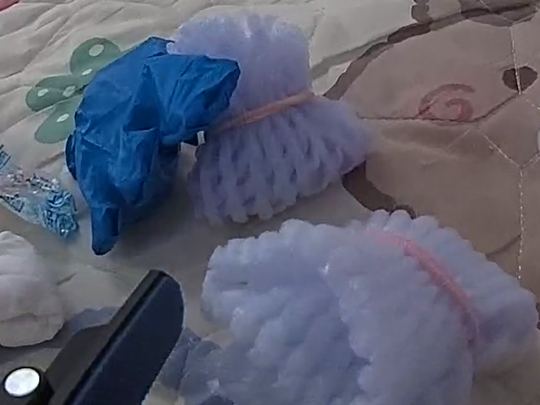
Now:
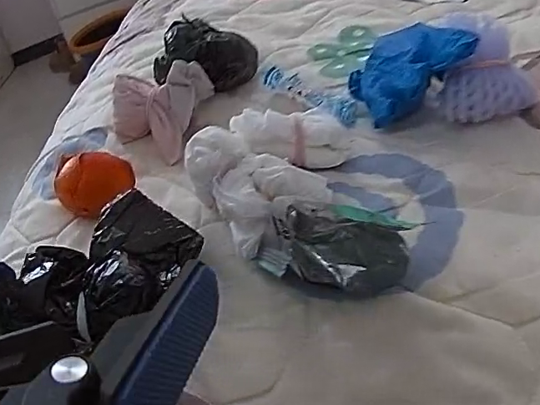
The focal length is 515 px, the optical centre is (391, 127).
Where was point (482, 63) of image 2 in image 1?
[255, 112]
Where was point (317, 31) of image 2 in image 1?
[46, 56]
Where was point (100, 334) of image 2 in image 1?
out of view
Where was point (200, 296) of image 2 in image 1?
on the gripper
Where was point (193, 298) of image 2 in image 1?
on the gripper
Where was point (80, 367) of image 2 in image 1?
on the gripper
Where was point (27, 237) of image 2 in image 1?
out of view
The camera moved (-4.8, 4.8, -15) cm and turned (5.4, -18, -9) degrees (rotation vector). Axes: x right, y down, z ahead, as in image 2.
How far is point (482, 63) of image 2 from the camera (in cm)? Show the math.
In image 1: (255, 112)
Lens distortion: small
Corrected for the turn = (255, 112) rotated by (-5.4, 18, 9) degrees = (419, 153)
Disparity in y = 153 − 63 = 90 px
Pixels from centre = 153 − 127 = 26 px
Depth = (focal length × move down − pixels from centre × move ahead) ÷ disparity = (515 × 4.8 − 26 × (-15)) ÷ 90 = (2472 − (-390)) ÷ 90 = 2862 ÷ 90 = 31.8 cm
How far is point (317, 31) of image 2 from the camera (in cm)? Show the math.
In image 1: (46, 56)
Lens distortion: too large to triangulate
Estimated depth ≈ 47.7 cm
